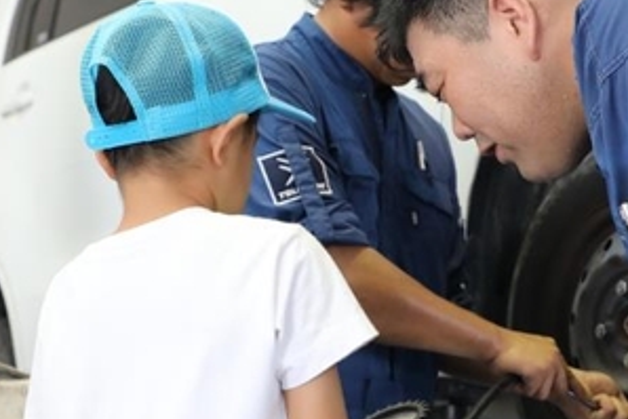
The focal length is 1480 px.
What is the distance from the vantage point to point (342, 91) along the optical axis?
6.72 ft

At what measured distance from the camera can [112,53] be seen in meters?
1.41

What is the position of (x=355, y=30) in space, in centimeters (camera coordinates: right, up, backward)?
(6, 25, -205)

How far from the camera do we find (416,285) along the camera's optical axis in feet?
6.17

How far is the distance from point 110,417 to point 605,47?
1.75ft

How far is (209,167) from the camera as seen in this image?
1.40 m

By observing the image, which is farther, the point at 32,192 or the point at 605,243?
the point at 32,192

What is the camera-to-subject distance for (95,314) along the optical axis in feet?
4.37

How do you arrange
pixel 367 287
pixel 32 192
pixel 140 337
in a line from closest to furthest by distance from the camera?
pixel 140 337 < pixel 367 287 < pixel 32 192

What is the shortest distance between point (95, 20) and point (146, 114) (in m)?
2.28

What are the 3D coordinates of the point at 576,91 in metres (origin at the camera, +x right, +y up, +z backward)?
(0.23, 0.11, -1.32)

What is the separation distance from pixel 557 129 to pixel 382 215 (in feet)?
2.50

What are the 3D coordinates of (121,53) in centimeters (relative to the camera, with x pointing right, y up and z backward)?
(-18, 14, -140)

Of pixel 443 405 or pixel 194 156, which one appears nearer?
pixel 194 156

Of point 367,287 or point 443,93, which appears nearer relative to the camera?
point 443,93

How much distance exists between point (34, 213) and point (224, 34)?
2097 mm

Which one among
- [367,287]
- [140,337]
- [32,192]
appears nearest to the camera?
[140,337]

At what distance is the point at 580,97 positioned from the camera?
4.23 ft

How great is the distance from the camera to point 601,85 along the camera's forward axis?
1158mm

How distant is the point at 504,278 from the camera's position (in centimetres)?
228

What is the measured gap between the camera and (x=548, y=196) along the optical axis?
214 cm

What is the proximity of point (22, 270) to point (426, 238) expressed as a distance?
158 cm

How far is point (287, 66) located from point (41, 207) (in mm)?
1558
